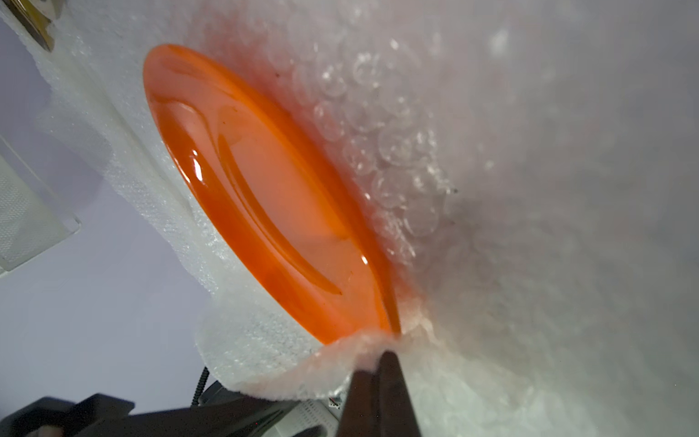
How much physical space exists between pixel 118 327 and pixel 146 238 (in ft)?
0.518

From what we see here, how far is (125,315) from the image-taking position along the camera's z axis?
62.5 centimetres

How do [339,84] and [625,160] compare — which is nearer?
[625,160]

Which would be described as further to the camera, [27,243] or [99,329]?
[99,329]

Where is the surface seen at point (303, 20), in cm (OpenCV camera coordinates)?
(-1.0, -4.3, 7.0)

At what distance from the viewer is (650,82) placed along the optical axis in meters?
0.038

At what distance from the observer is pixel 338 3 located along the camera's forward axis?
0.061 metres

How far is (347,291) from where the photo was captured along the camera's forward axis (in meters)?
0.148

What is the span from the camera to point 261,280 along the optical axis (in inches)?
7.78

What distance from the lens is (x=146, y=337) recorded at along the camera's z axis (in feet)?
2.129

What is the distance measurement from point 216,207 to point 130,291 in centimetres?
56.0

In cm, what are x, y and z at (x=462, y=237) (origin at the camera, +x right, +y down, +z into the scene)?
(3.2, 0.5, 8.4)

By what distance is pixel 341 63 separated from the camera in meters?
0.070

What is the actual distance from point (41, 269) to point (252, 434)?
1.999 ft

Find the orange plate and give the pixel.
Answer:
(273, 212)

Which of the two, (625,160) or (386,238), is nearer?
(625,160)

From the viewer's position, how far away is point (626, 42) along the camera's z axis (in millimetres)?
37

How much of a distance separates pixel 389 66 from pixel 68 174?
686 mm
